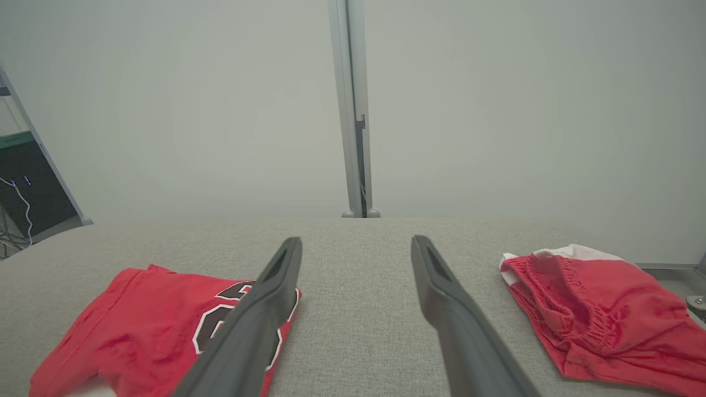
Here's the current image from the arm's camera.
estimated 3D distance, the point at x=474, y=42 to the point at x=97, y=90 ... 103 centimeters
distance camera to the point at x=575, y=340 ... 22 centimeters
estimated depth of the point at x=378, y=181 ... 77 centimeters
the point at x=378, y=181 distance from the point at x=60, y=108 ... 101 centimeters
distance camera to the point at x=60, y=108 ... 80 centimeters
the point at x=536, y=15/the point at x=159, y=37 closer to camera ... The point at x=536, y=15
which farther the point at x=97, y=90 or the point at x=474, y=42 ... The point at x=97, y=90
